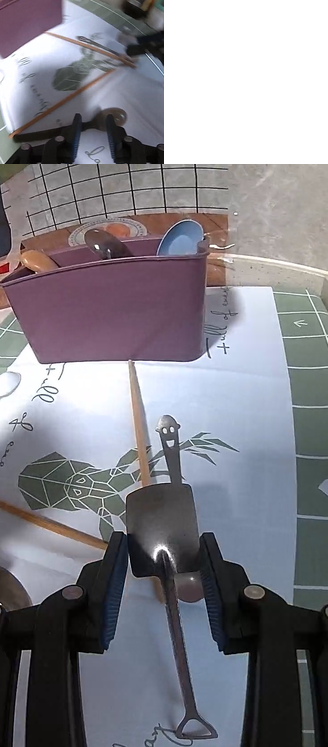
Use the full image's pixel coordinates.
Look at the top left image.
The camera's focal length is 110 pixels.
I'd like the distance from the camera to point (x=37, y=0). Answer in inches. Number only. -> 6.6
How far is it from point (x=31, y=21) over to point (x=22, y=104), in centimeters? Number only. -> 16.0
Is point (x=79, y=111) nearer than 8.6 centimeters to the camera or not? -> No.
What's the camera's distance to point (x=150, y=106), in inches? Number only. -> 6.4
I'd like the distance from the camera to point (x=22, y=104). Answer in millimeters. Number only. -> 161
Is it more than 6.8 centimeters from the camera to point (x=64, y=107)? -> Yes.
